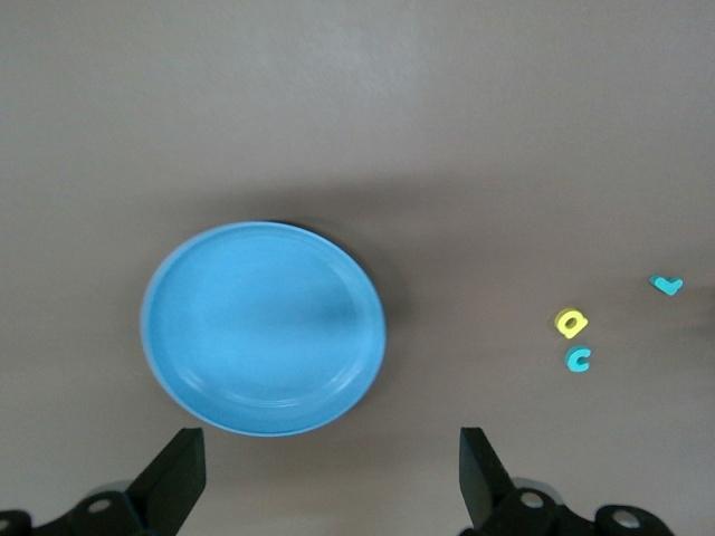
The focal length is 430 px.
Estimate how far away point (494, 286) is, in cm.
38.4
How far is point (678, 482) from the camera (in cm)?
47.4
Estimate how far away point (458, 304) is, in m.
0.388
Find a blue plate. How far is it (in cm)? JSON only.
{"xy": [264, 327], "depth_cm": 37.6}
